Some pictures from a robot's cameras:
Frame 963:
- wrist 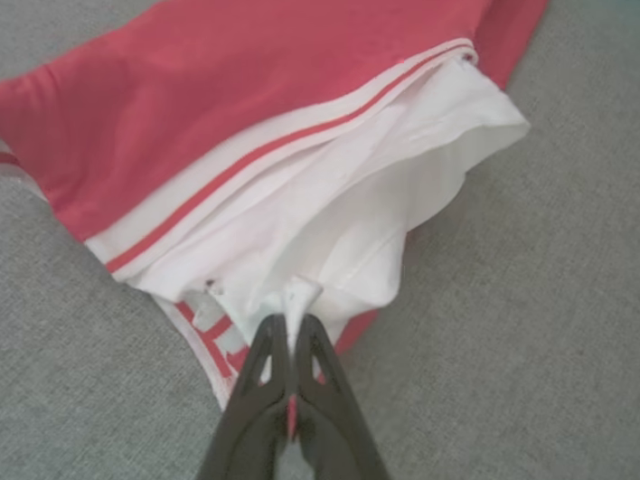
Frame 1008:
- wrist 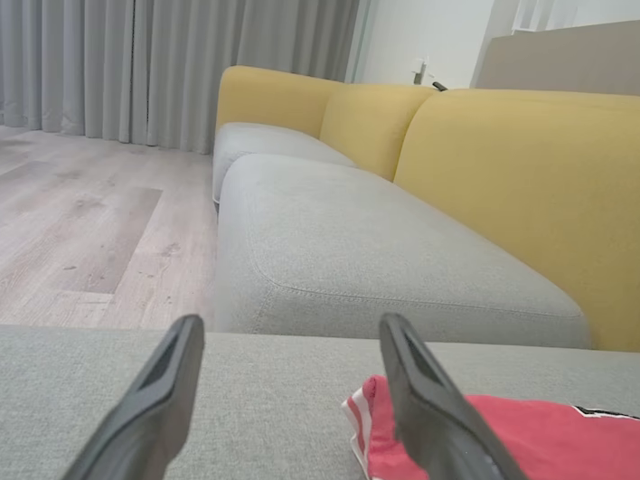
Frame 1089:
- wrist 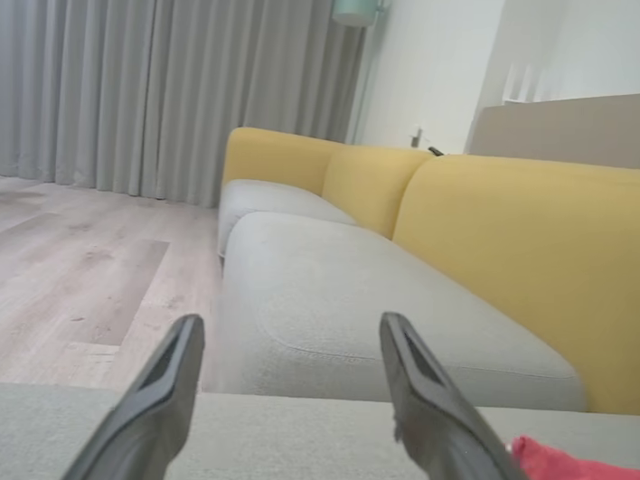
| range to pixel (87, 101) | 324.2 cm |
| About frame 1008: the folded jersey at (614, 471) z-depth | 22.6 cm |
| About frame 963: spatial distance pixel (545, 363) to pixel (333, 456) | 13.2 cm |
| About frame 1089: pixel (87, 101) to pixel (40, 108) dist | 34.0 cm |
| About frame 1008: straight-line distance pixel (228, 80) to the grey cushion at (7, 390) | 282.3 cm |
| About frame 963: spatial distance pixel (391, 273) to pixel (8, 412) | 12.2 cm |
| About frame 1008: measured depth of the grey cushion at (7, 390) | 23.7 cm |
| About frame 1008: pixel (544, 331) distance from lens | 65.9 cm |
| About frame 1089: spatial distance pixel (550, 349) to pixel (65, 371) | 101.8 cm |
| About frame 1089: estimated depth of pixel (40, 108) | 317.8 cm |
